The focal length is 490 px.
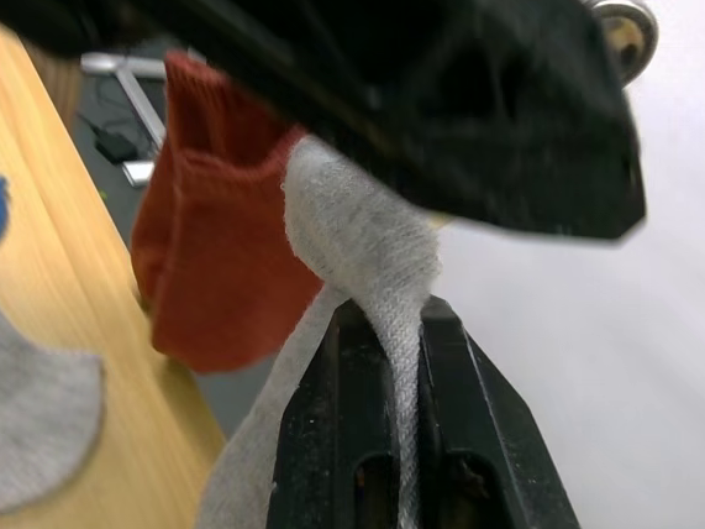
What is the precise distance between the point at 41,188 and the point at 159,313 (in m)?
0.14

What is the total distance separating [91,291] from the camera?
10.90 inches

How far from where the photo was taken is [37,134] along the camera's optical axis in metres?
0.33

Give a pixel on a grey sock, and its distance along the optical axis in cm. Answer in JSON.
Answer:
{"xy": [358, 237], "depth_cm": 7.4}

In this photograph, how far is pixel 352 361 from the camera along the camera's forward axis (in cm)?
6.6

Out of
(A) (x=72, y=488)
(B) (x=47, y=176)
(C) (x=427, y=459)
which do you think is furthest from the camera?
(B) (x=47, y=176)

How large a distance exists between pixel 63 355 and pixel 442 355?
0.24m

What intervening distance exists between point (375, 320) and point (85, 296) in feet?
0.84

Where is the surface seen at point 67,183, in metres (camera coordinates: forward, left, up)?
(0.317, 0.192, 0.054)

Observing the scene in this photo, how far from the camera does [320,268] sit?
8.1cm

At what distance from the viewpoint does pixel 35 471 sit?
8.11 inches

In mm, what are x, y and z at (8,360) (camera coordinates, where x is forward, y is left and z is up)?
(227, 166, -46)

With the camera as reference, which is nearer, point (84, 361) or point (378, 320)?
point (378, 320)

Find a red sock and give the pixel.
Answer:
(215, 268)

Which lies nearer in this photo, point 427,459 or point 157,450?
point 427,459

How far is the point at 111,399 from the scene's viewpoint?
24.2 centimetres

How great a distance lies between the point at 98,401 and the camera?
0.777ft

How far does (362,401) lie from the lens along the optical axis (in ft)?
0.20
